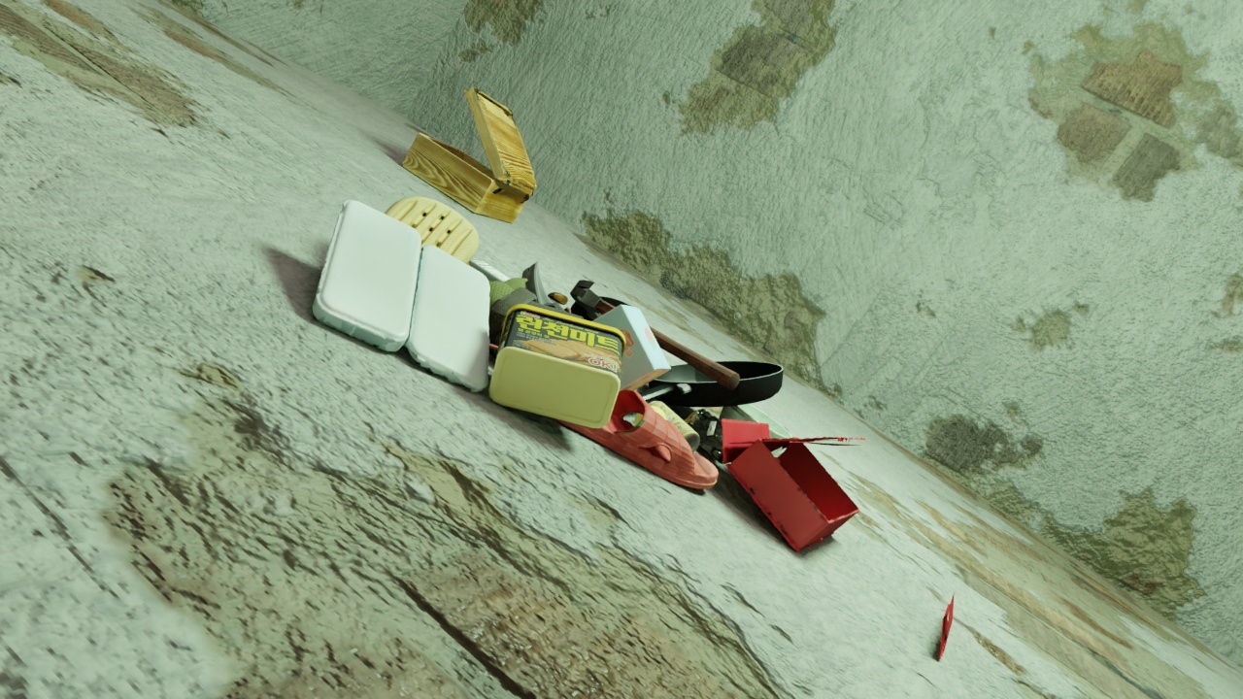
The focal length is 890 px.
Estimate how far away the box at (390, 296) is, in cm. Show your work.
Edge pixels: (325, 255), (488, 329)
Physical size ~ 18.1 cm
Size in the image = sqrt((488 - 325)**2 + (329 - 255)**2) = 179 px
Depth = focal length * physical size / size in the image = 890 * 18.1 / 179 = 90.0 cm
